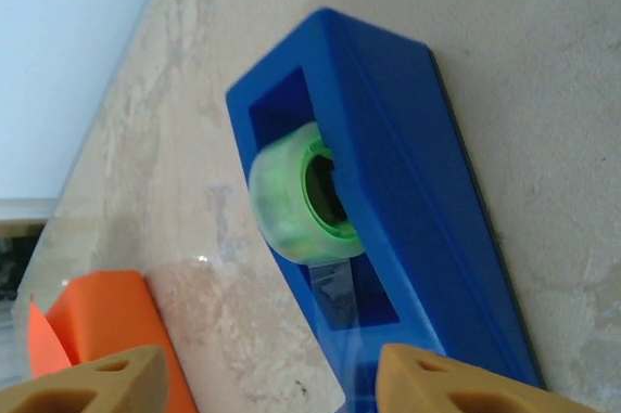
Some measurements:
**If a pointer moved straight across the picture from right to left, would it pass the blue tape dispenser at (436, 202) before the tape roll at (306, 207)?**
yes

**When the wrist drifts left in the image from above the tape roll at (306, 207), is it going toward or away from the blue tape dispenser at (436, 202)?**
away from

